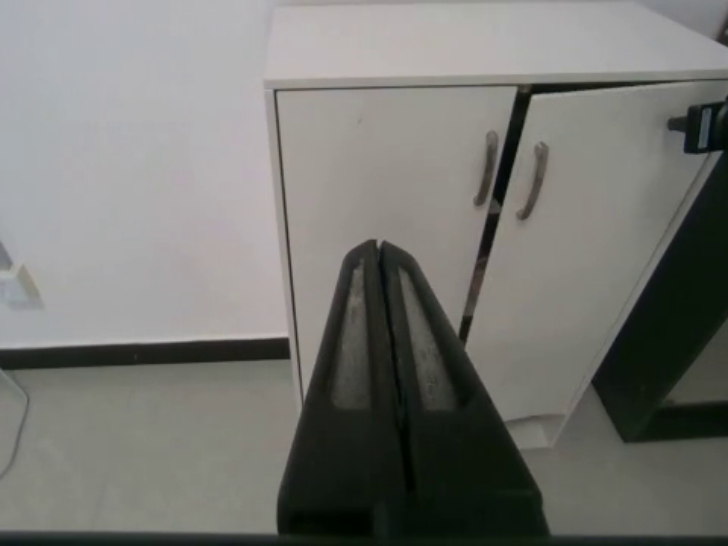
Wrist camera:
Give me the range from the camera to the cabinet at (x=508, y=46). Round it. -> Close to 54 centimeters.
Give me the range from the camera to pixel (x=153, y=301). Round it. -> Close to 98 centimeters.
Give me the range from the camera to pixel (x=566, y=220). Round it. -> Close to 61 centimeters.
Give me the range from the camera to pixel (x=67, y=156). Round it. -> Close to 77 centimeters.
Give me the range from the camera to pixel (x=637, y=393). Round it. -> Close to 96 centimeters.
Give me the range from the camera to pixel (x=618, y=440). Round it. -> Close to 103 centimeters.
